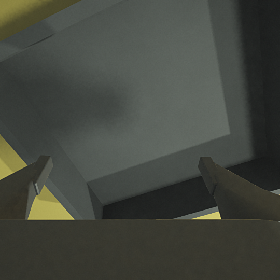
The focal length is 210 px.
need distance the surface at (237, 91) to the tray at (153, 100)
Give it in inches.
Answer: 3 in.
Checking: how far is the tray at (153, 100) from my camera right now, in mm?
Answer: 169 mm.
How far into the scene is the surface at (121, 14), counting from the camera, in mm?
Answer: 136 mm.
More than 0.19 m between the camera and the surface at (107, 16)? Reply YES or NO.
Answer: NO.
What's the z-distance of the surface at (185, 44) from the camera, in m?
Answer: 0.15 m.
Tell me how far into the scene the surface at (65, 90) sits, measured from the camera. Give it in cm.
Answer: 16 cm.
